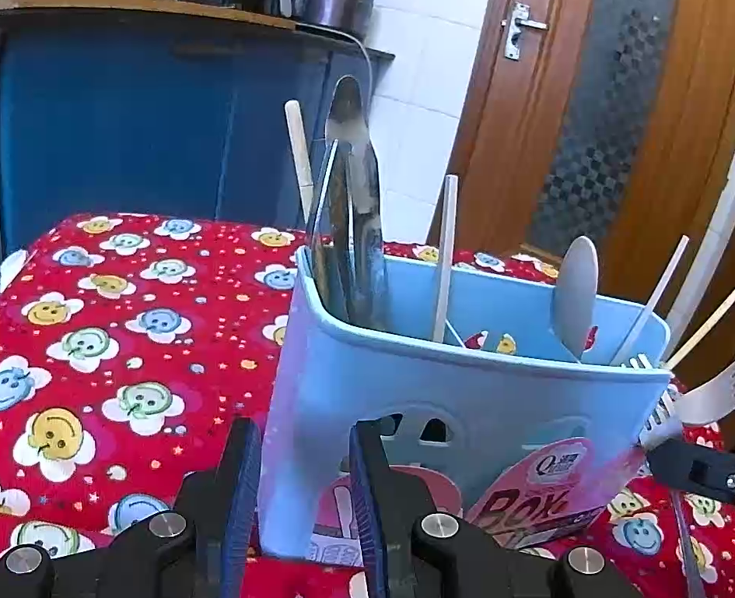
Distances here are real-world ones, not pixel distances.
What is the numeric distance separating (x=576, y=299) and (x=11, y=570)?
0.208 m

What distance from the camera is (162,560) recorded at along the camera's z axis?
0.217ft

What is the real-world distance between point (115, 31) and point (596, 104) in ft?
4.176

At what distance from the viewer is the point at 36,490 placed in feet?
0.528

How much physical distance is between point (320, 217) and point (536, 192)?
4.556 ft

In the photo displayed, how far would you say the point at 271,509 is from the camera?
17.0 cm

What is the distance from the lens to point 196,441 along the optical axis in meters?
0.214

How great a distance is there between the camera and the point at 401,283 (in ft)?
0.623

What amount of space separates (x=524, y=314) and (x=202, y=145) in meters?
0.720

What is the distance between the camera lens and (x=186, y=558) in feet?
0.228

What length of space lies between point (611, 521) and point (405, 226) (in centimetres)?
143.5

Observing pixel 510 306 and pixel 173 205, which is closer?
pixel 510 306

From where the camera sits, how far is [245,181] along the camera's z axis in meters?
0.959

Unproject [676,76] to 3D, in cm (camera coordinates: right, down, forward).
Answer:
(94.5, -65.5, 110.7)

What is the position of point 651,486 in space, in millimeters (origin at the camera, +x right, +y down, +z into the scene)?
(201, 126, 273)

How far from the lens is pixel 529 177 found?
54.52 inches

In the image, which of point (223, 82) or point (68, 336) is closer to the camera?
point (68, 336)

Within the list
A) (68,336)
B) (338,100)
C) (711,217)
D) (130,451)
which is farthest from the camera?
(711,217)

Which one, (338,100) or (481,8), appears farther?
(481,8)

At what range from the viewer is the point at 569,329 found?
0.201 meters

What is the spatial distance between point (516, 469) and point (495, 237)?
55.33 inches

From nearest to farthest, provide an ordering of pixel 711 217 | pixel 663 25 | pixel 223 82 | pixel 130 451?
pixel 130 451, pixel 223 82, pixel 663 25, pixel 711 217

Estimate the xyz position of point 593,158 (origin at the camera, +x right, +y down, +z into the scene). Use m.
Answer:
(0.693, -0.421, 1.303)
